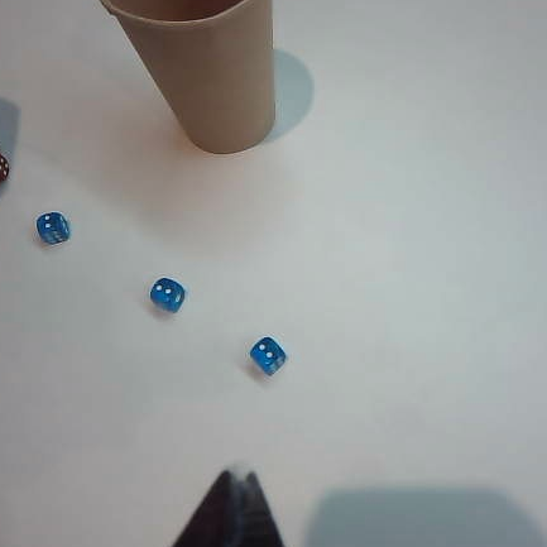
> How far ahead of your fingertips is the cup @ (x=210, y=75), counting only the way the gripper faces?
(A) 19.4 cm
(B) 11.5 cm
A
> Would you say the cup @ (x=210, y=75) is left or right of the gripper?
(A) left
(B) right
A
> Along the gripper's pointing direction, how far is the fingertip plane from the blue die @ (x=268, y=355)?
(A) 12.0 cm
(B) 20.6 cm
A
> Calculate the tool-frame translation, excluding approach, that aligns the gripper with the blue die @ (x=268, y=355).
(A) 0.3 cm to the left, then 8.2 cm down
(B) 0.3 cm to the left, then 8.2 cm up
A
